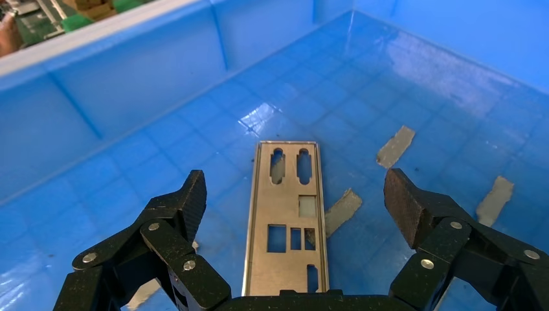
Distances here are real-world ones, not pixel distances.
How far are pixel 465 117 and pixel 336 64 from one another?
6.44 inches

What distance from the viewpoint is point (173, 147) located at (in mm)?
295

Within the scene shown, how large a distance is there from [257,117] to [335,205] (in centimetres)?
13.3

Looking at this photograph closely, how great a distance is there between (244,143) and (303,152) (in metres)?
0.063

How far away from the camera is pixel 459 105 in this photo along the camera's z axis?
31.1cm

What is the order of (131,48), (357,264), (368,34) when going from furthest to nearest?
(368,34) → (131,48) → (357,264)

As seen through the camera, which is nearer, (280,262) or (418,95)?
(280,262)

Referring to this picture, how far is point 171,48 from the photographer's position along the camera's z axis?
282mm

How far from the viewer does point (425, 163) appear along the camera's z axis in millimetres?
266

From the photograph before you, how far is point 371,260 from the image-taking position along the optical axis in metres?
0.211

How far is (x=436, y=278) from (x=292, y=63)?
0.344m

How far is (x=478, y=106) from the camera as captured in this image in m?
0.309

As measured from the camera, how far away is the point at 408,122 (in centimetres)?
29.9

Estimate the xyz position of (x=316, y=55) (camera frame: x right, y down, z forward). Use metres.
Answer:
(0.057, -0.143, 0.389)

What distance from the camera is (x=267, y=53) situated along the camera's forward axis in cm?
37.6

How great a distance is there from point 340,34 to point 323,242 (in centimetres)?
32.9

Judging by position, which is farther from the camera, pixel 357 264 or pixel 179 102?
pixel 179 102

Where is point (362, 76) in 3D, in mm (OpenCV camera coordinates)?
(109, -103, 354)

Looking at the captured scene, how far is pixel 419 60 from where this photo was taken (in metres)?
0.367

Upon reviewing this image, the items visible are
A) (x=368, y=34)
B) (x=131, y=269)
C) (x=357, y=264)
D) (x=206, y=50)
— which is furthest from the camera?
(x=368, y=34)

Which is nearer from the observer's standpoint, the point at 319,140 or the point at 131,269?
the point at 131,269

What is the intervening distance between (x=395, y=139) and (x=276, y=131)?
12.2 centimetres

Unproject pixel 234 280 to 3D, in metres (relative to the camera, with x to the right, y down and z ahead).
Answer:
(-0.030, 0.090, 0.207)
